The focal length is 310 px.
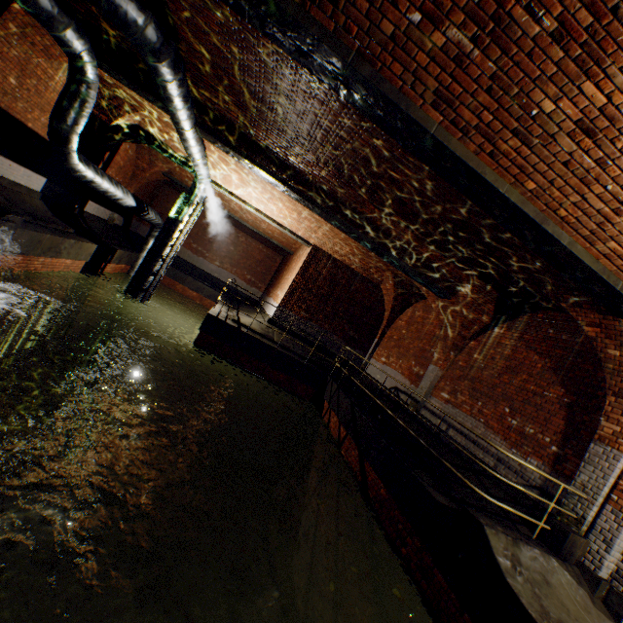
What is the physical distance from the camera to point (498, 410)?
7.73 meters

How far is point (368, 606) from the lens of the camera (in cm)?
552

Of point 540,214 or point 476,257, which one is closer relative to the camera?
point 540,214

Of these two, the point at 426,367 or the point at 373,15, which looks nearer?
the point at 373,15

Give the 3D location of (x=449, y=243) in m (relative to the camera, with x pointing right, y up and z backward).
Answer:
(3.27, 1.61, -7.40)

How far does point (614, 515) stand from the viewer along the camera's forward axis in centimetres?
499

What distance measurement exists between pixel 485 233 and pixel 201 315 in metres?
17.9

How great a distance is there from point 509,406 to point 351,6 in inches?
324

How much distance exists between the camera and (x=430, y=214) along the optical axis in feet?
21.6

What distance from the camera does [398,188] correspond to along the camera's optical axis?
6.29m

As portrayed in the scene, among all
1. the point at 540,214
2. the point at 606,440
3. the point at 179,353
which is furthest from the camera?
the point at 179,353

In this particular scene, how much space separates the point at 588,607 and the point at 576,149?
20.1ft

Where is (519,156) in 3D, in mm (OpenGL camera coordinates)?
(2464, 1841, -3693)

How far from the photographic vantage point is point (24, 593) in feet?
18.7

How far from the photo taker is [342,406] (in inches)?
387

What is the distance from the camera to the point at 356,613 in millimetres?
5652

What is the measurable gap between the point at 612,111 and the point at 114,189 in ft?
37.2

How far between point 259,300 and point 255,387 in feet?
38.7

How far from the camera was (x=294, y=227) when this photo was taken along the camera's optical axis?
13.0m

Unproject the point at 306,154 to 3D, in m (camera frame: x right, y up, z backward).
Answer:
(-0.12, 3.52, -6.96)

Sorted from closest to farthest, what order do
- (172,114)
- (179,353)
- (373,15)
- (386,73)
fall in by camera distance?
(373,15) < (386,73) < (172,114) < (179,353)

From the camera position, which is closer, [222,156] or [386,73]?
[386,73]

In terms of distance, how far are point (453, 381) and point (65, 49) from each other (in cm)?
1195
